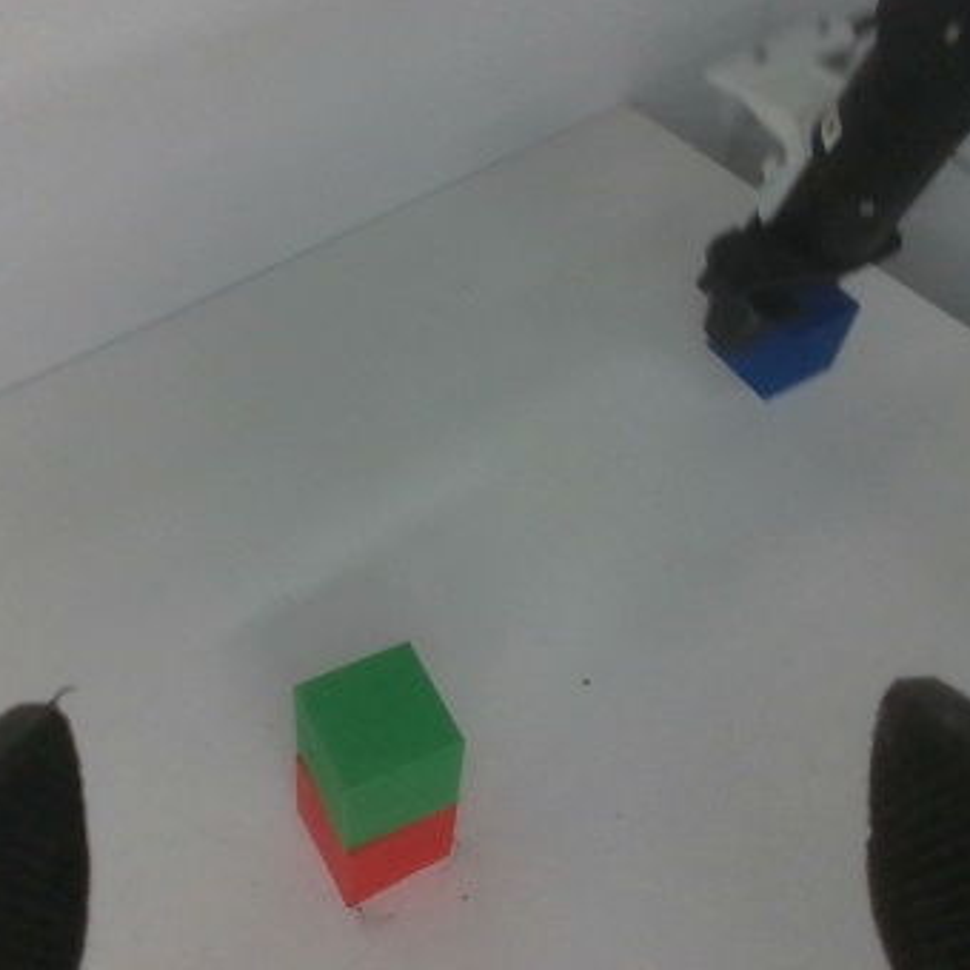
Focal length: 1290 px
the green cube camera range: 484 millimeters
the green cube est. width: 57 millimeters
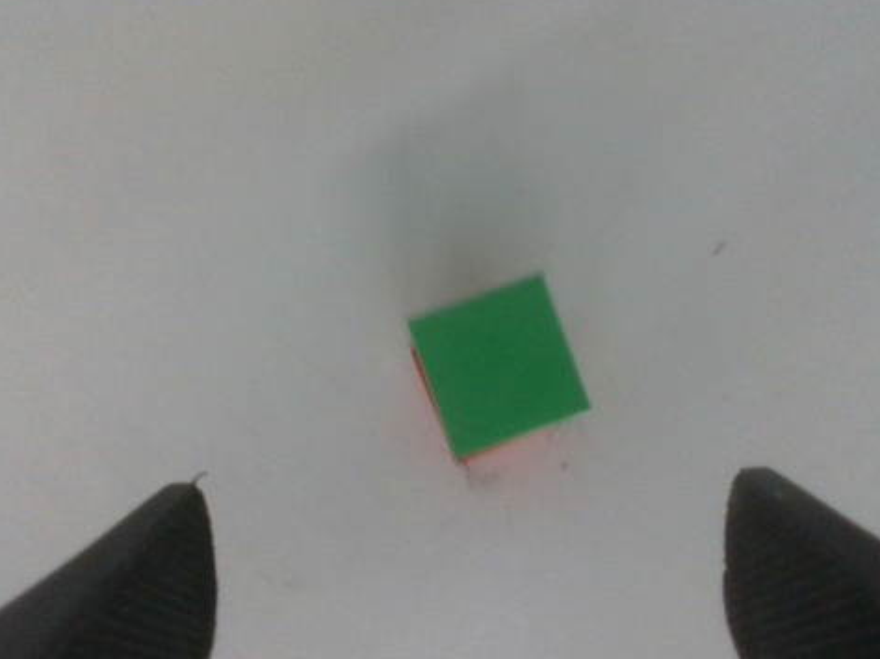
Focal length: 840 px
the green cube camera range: 280 millimeters
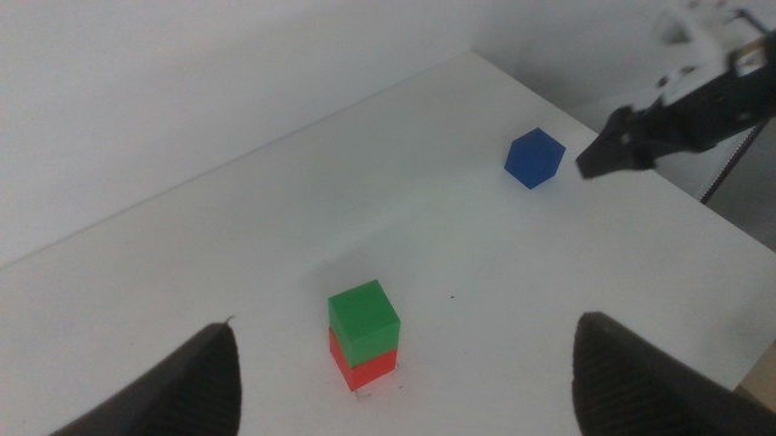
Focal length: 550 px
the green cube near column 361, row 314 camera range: 488 millimeters
